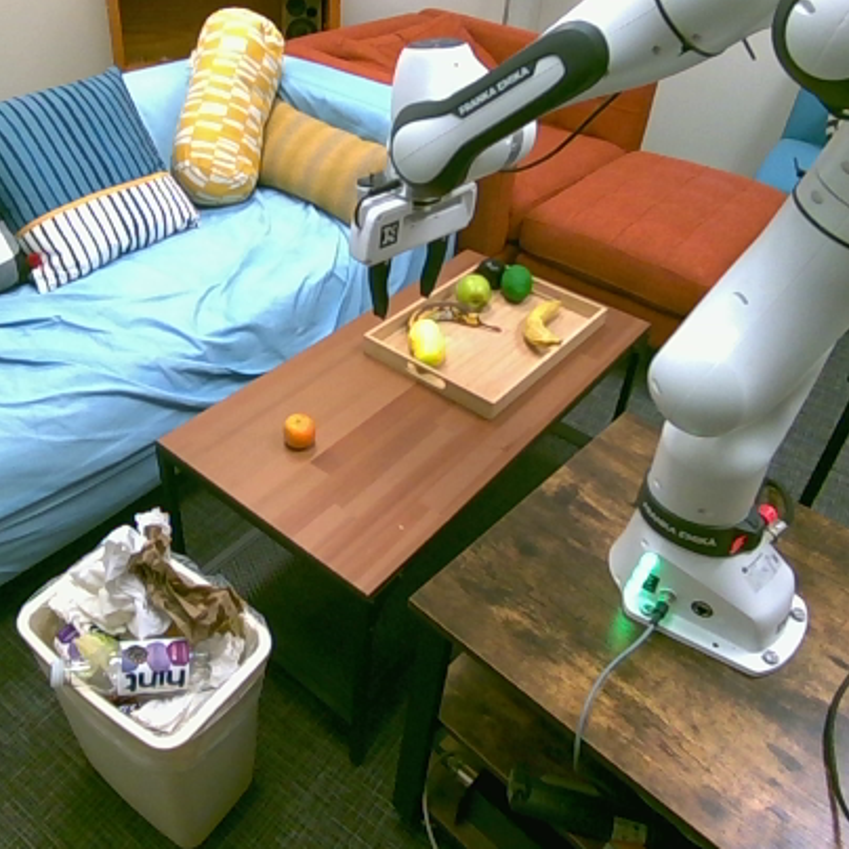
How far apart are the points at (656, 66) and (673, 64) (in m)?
0.015
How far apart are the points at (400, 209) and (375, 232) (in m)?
0.045
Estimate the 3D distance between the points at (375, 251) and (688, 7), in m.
0.441
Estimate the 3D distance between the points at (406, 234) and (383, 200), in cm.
6.4
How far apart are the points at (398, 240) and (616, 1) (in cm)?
39.5
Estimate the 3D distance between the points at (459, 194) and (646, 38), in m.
0.388
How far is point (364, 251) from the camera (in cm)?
101.4
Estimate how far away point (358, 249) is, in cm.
102.1
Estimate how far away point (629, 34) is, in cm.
72.5
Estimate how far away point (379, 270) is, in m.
1.067
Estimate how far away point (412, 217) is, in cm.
104.8
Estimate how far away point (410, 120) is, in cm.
86.0
